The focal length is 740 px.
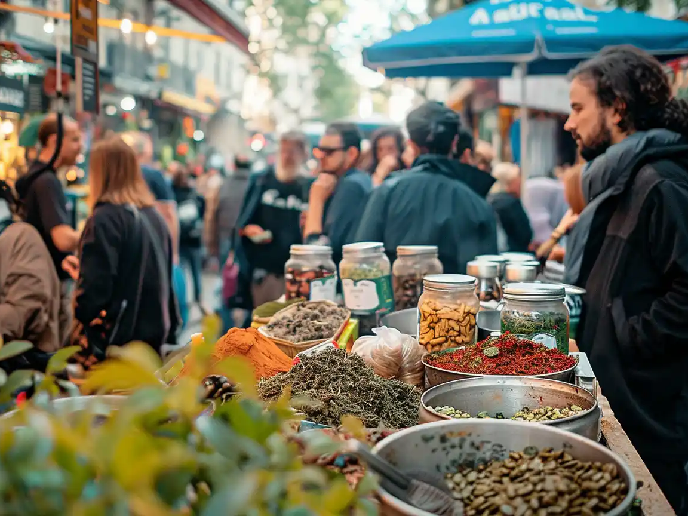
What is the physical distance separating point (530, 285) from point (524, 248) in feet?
15.2

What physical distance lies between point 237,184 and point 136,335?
597cm

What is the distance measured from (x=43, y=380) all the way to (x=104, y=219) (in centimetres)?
352

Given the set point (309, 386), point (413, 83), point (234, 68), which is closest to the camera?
point (309, 386)

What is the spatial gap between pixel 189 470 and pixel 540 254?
5450mm

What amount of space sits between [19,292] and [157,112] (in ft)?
79.8

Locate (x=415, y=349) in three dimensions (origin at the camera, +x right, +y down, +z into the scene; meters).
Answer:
(0.25, 0.32, 2.63)

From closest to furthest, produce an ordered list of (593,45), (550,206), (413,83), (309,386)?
(309,386), (593,45), (550,206), (413,83)

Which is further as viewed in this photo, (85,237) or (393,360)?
(85,237)

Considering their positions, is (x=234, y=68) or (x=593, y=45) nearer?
(x=593, y=45)

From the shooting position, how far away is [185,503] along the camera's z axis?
1061mm

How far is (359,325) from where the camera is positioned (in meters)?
3.37

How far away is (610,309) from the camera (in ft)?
10.6

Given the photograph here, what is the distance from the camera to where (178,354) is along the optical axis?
101 inches

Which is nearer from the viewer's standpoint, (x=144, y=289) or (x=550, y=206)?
(x=144, y=289)

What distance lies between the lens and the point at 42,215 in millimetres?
5358

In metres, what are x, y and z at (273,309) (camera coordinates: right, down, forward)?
(-0.32, 0.23, 3.37)

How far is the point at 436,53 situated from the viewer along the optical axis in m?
6.26

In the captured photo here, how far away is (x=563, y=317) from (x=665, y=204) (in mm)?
862

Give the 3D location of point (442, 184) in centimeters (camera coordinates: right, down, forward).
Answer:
(59, -44, 449)

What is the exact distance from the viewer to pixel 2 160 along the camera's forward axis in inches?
218

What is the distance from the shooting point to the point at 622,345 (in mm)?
3180

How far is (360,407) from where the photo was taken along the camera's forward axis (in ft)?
6.79
